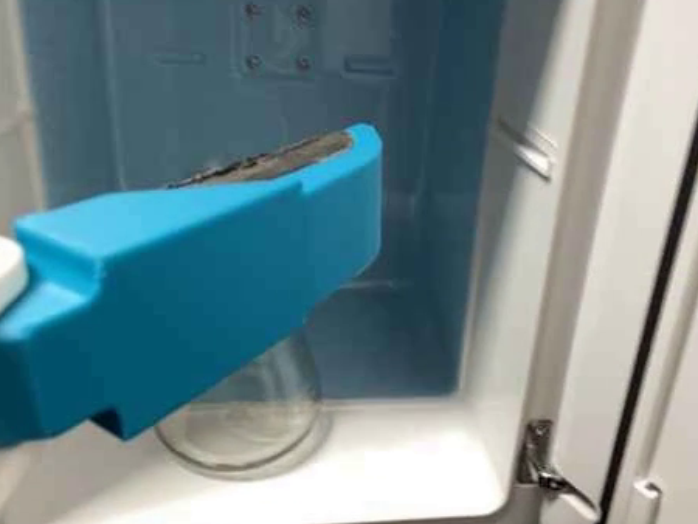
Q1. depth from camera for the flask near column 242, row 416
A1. 356 millimeters.

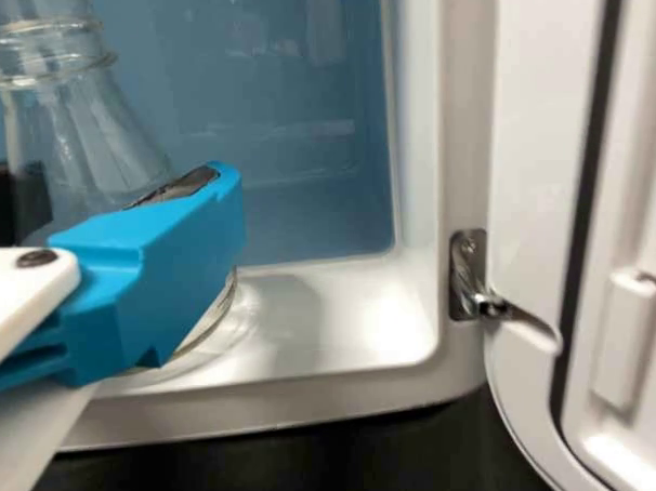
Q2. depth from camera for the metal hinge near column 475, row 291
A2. 145 millimeters.

